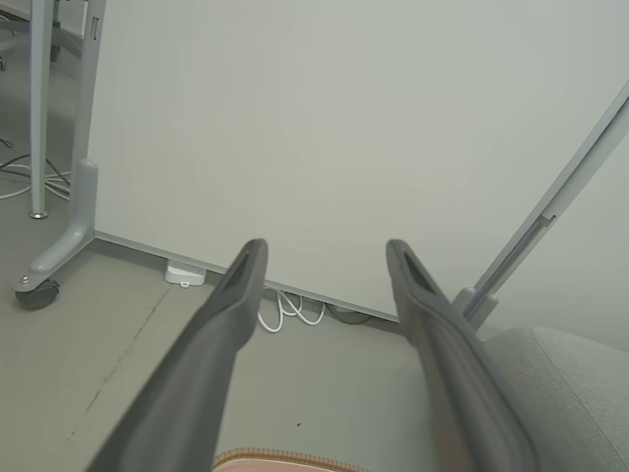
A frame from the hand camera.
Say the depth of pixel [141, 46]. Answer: I'd estimate 571 mm.
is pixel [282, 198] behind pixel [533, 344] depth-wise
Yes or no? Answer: Yes.
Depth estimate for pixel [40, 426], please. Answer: Roughly 490 mm from the viewpoint.
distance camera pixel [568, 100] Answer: Approximately 598 mm.
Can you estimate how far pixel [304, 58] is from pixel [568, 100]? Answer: Estimated: 540 mm.
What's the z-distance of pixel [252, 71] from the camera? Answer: About 589 mm from the camera.
